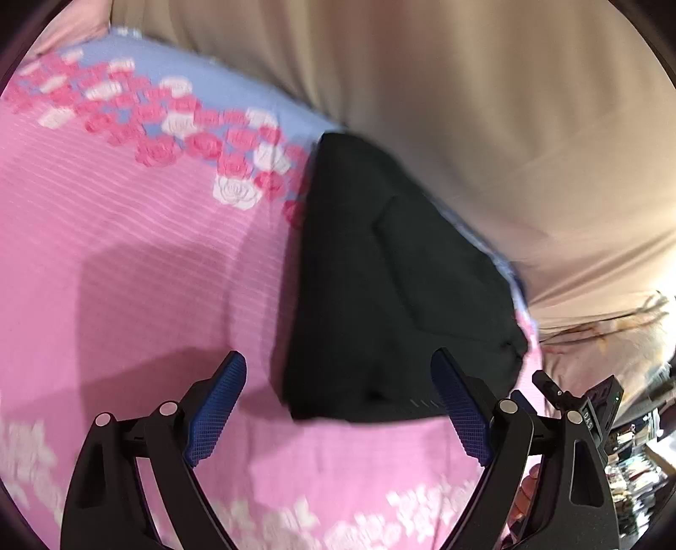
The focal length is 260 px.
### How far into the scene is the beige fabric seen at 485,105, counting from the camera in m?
The beige fabric seen at 485,105 sits about 0.196 metres away.

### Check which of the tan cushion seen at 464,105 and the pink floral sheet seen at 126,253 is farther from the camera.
My answer is the tan cushion.

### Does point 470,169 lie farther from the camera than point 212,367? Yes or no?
Yes

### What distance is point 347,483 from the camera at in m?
0.132 metres from the camera.

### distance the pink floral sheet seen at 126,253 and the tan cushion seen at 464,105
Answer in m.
roughly 0.331 metres

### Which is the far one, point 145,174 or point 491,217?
Point 491,217 is deeper.

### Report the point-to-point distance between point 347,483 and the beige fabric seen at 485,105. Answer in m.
It comes to 0.363 metres.

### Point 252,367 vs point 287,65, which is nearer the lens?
Point 252,367 is in front.

